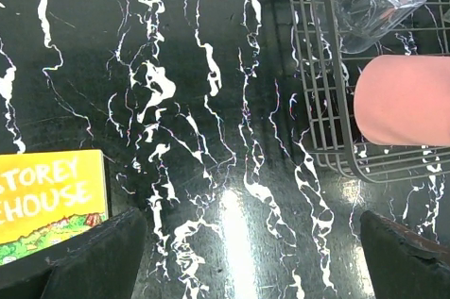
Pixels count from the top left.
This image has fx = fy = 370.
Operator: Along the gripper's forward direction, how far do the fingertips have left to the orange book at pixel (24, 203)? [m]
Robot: 0.082
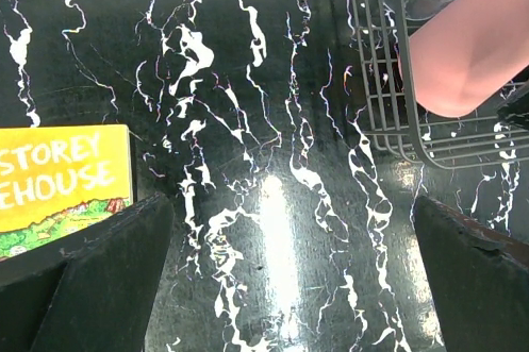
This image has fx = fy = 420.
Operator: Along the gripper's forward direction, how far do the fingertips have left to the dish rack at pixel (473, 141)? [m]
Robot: 0.196
